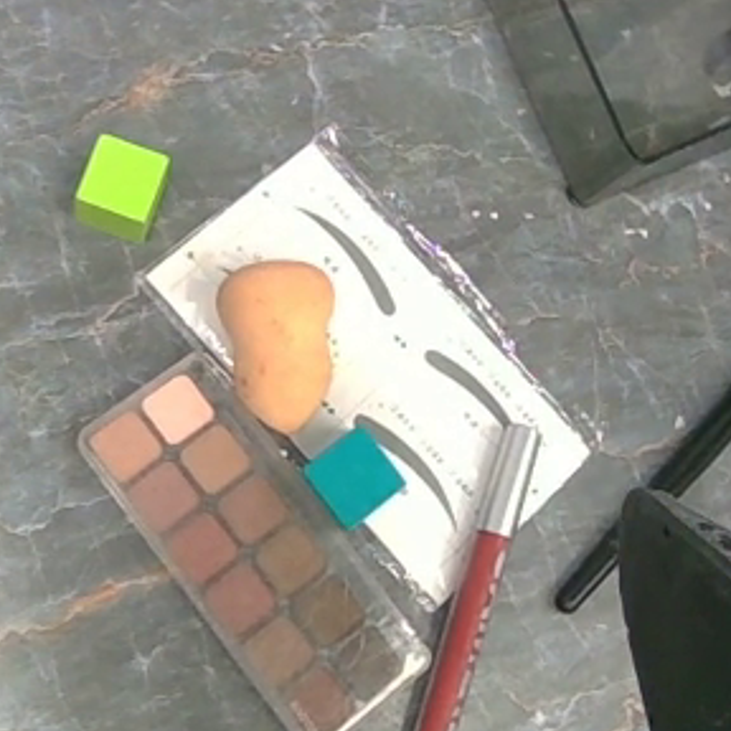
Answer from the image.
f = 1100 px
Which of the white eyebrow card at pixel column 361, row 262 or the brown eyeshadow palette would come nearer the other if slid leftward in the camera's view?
The white eyebrow card.

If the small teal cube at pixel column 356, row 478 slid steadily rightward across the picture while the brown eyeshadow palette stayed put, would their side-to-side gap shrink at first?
No.

